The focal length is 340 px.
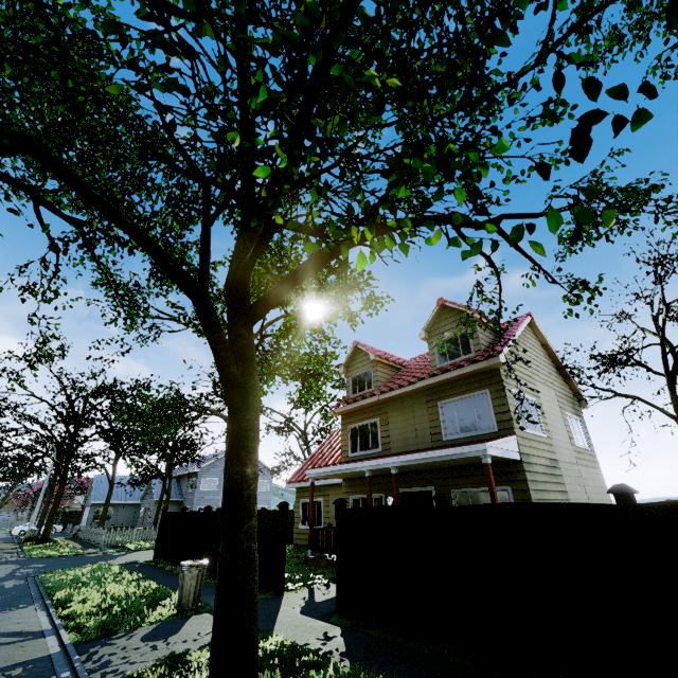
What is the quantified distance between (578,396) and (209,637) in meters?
17.2

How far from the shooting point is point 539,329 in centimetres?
1514

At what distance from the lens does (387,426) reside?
1426cm

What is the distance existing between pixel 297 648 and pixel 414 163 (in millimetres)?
7070

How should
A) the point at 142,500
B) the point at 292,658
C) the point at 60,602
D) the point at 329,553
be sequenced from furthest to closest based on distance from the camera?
the point at 142,500 → the point at 329,553 → the point at 60,602 → the point at 292,658

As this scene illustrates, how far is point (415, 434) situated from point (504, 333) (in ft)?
17.3

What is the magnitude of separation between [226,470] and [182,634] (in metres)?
3.86

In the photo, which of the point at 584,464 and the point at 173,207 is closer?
the point at 173,207

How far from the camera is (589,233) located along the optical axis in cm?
1095

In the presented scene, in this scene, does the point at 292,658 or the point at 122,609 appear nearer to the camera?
the point at 292,658

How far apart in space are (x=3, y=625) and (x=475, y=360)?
559 inches

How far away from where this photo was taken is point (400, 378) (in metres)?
14.6

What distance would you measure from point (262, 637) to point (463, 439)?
26.5 feet

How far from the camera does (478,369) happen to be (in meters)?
11.4

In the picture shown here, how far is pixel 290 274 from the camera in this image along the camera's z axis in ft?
22.7

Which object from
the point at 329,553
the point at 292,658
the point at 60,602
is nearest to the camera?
the point at 292,658

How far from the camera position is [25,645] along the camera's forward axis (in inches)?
249

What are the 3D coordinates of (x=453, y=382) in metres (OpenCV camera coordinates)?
(4.22, 1.61, 12.45)

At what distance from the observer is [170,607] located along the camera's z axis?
829 centimetres

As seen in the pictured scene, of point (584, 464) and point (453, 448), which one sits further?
point (584, 464)

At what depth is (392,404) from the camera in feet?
47.2

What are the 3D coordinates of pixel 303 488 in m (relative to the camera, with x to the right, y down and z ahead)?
(-1.95, 8.25, 18.66)

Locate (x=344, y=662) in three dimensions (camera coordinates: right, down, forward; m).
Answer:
(0.09, 4.82, 5.05)
